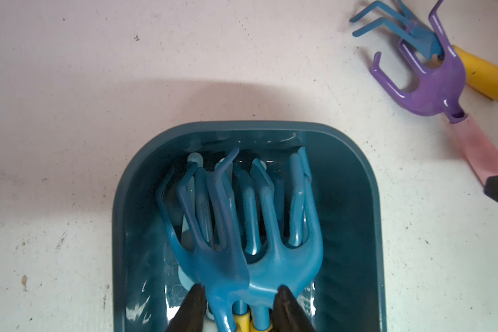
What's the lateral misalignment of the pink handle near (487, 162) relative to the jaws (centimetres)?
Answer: Right by 26.2 cm.
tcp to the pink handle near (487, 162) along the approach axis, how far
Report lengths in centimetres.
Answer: 14.8 cm.
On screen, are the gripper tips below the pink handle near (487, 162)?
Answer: Yes.
